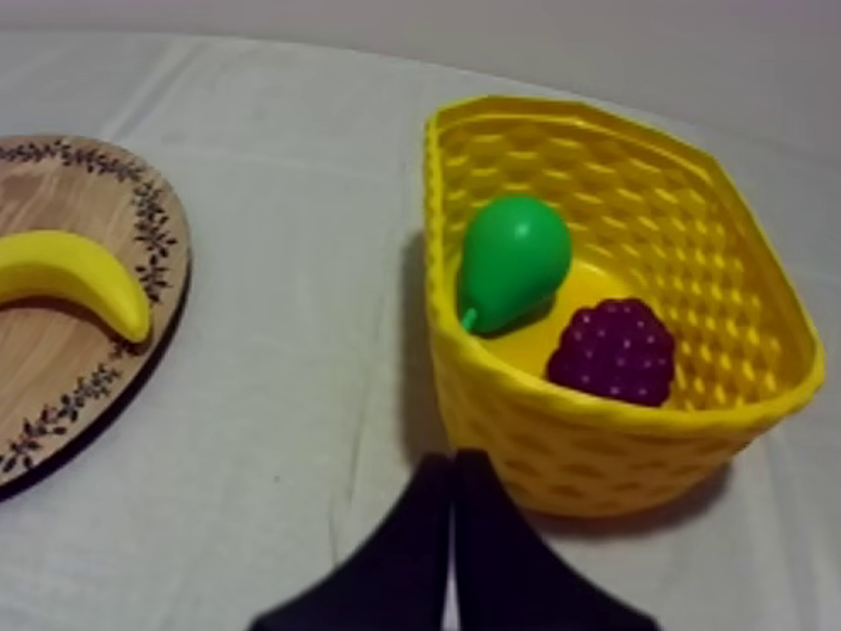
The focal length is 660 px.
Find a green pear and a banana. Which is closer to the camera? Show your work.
Green pear: pixel (510, 259), depth ≈ 34.8 cm
Banana: pixel (43, 278), depth ≈ 29.3 cm
Depths: 29.3 < 34.8
Closer: banana
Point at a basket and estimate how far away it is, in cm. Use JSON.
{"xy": [637, 460], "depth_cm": 23.9}
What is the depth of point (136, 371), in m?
0.283
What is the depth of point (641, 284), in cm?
41.0
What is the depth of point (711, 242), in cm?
36.3
